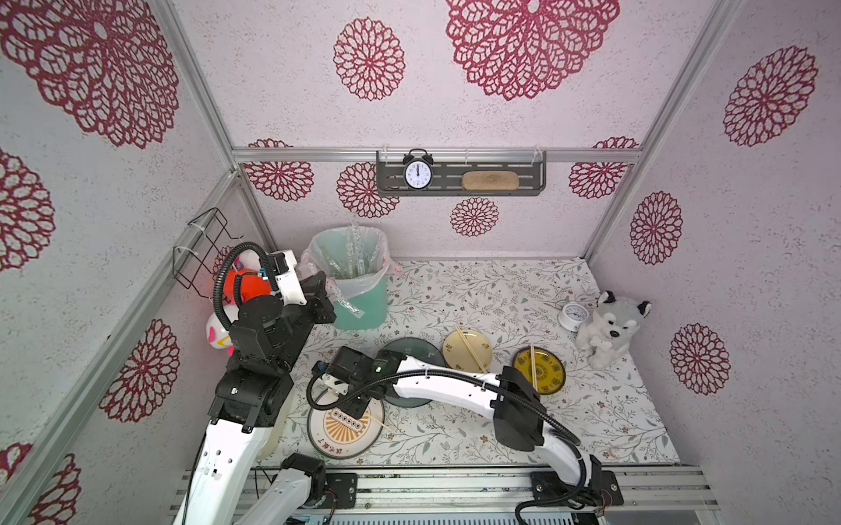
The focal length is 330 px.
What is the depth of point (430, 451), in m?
0.818
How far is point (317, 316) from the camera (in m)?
0.561
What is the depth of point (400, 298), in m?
1.129
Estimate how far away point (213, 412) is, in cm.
42.2
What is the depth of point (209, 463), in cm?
39.9
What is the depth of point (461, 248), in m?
1.253
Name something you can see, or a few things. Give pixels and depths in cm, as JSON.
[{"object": "clear plastic chopstick wrapper", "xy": [357, 312], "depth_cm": 66.7}, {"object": "white plush doll yellow glasses", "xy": [220, 337], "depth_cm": 80.9}, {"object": "green trash bin with bag", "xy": [356, 264], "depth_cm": 93.1}, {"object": "dark green glass plate", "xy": [419, 349], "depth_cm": 98.7}, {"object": "white orange patterned plate", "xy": [333, 431], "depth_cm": 83.9}, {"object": "cream round plate", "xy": [457, 355], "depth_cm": 97.1}]
